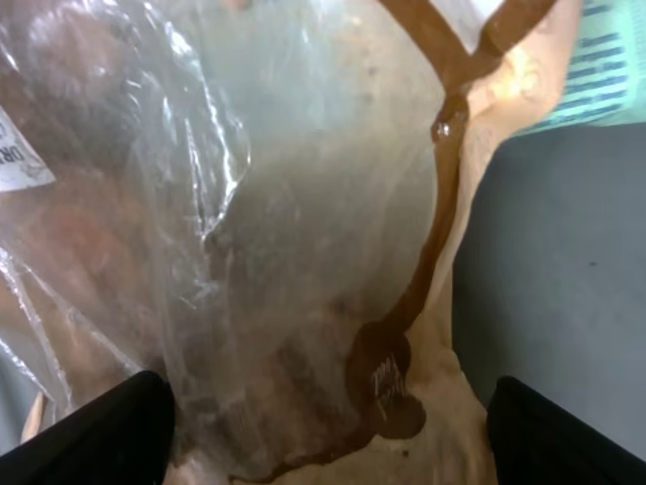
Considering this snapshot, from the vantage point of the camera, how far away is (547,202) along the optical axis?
10.2 centimetres

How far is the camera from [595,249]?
0.341ft

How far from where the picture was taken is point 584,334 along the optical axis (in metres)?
0.108

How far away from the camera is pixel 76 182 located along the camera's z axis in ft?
0.338

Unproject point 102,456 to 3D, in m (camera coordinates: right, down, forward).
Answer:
(-0.037, 0.036, 0.073)

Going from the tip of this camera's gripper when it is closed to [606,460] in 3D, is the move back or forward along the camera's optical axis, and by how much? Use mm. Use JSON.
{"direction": "back", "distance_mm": 35}

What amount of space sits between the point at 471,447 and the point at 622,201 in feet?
0.217

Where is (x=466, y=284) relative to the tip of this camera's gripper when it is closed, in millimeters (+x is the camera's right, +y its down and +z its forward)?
(35, -23, 12)

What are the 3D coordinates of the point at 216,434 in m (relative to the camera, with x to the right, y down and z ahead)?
(-0.021, 0.038, 0.087)

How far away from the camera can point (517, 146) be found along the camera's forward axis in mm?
102

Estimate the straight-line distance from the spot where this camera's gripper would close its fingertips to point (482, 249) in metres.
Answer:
0.051

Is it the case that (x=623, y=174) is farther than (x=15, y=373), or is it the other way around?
(x=15, y=373)

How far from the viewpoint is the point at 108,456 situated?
74 millimetres

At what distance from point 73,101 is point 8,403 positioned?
0.289 feet

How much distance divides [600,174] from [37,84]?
0.134 m

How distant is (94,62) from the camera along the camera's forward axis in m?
0.101

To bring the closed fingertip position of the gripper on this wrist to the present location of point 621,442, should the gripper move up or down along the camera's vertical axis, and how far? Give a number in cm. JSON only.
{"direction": "down", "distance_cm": 1.8}

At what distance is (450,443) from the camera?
85mm

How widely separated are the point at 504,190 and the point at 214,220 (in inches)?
2.63

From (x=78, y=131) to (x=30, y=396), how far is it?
0.255 ft

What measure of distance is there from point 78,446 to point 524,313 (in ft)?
0.321

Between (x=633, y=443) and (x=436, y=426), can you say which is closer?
(x=436, y=426)

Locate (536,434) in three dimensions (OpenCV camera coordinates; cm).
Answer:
(3.7, 3.3, 7.5)

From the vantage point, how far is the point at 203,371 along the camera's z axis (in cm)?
8.7
